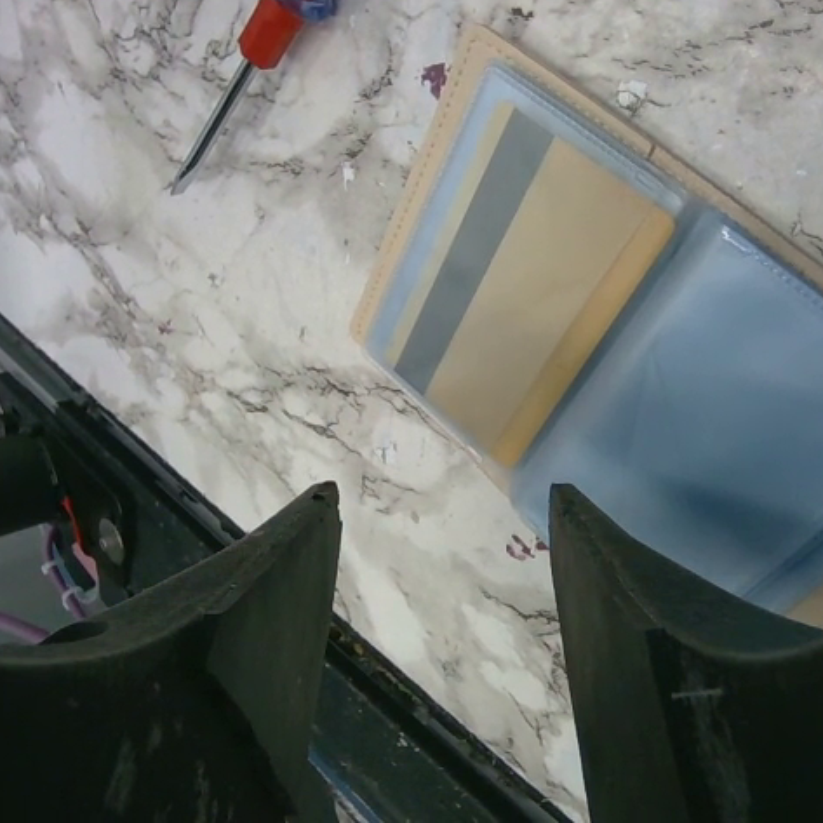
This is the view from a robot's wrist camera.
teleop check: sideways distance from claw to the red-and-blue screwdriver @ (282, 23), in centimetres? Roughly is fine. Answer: left 5 cm
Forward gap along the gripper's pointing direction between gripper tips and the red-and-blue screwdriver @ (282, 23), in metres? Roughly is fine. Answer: ~0.14 m
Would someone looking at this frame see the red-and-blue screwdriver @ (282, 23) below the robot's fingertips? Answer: no
